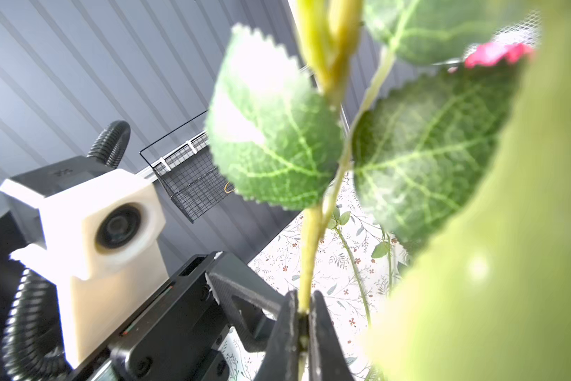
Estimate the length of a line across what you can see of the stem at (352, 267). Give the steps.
True size: about 24.2 cm
Edges: (338, 227), (370, 317)
Size in pixels = sqrt((370 - 338)^2 + (317 - 227)^2) = 96 px
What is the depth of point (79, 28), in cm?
47.5
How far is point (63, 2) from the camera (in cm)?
45.5
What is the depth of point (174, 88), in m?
0.591
